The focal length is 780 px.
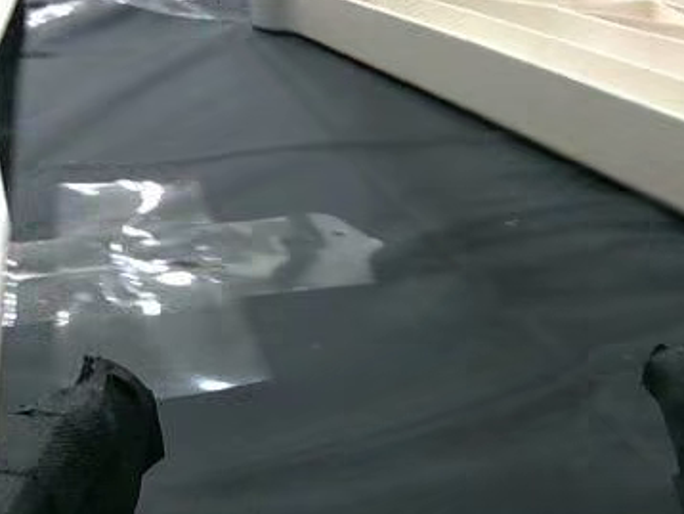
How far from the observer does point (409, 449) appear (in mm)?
173

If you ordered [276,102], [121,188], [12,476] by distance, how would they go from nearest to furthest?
[12,476], [121,188], [276,102]

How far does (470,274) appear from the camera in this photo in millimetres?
247

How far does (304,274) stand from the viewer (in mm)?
244

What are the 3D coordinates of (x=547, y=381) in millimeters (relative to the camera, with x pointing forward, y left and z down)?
(198, -53, 32)

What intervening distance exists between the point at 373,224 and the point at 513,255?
0.164 feet

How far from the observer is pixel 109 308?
0.225m

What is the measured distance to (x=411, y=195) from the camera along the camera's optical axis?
301mm

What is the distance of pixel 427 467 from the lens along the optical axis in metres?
0.168

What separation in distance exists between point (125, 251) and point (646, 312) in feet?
0.535

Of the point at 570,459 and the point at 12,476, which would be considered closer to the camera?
the point at 12,476

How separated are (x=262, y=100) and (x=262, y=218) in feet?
0.464

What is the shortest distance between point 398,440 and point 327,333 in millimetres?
47

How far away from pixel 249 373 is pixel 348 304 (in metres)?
0.044

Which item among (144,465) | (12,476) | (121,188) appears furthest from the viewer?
(121,188)

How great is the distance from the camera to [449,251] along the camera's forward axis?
0.261 m

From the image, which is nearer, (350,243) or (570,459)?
(570,459)

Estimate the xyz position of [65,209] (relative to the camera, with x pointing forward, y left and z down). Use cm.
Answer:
(28.2, 9.8, -1.7)

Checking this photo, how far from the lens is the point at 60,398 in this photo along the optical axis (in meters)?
0.087

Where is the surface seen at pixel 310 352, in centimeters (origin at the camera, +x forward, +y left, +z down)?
(20.6, 0.8, 2.5)

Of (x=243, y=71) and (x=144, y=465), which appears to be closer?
(x=144, y=465)

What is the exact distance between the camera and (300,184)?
308 mm
